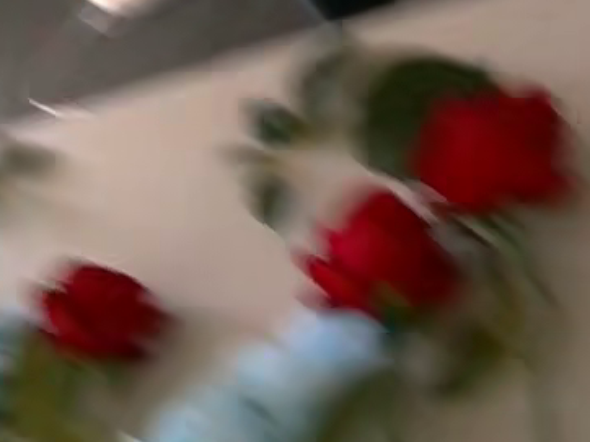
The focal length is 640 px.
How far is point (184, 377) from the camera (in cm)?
42.9
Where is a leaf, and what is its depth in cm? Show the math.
Pixel: (395, 110)
Edges: (362, 158), (454, 61)
Size in the image = √((454 - 362)² + (158 - 61)²) = 134 px
Physical size ≈ 8.6 cm
Distance = focal length · physical size / size in the image = 640 · 8.6 / 134 = 41.1 cm
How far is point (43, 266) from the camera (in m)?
0.525
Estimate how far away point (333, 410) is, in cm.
31.0
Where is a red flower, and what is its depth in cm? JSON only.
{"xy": [85, 310], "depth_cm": 40.2}
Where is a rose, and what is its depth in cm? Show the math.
Pixel: (378, 255)
Edges: (338, 307), (429, 226)
Size in the image = √((429 - 338)² + (307 - 226)²) = 122 px
Physical size ≈ 6.5 cm
Distance = focal length · physical size / size in the image = 640 · 6.5 / 122 = 34.1 cm
